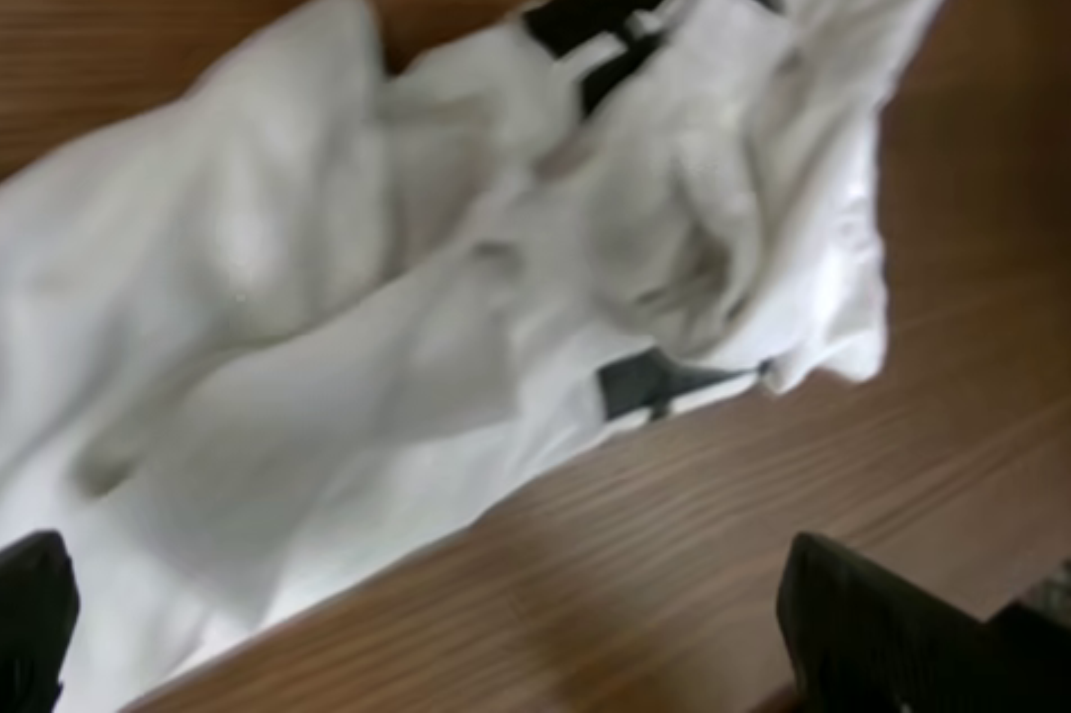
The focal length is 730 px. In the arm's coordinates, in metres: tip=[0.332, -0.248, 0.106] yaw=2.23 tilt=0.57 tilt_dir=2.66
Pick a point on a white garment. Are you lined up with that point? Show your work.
White garment: pixel (345, 356)
Where the gripper would land: (207, 346)
Error right in the image ≈ 0.038 m
Error up in the image ≈ -0.008 m
Image right, in the arm's axes = (cos(yaw), sin(yaw)) = (cos(2.23), sin(2.23)) = (-0.612, 0.790)
Image up, in the arm's axes = (-sin(yaw), cos(yaw)) = (-0.790, -0.612)
Move = error right × image right + error up × image up = 0.038 × (-0.612, 0.790) + (-0.008) × (-0.790, -0.612) = (-0.017, 0.035) m
Target = tip + move = (0.332, -0.248) + (-0.017, 0.035) = (0.315, -0.213) m
Length of the move = √((-0.017)² + 0.035²) = 0.039 m
Lined up (within 0.02 m)? 0.039 ≥ 0.02, so no
